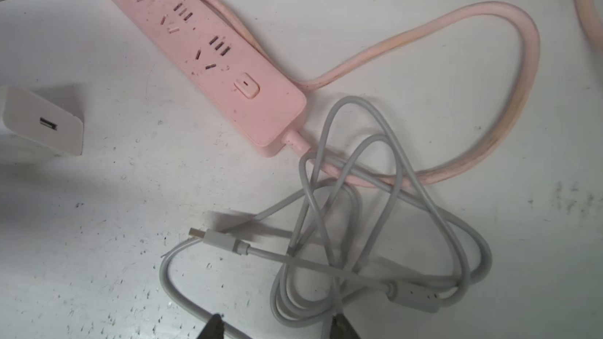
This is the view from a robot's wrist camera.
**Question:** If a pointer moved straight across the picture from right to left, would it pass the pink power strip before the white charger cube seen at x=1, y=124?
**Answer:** yes

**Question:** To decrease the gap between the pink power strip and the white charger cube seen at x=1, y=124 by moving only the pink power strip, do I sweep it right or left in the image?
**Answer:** left

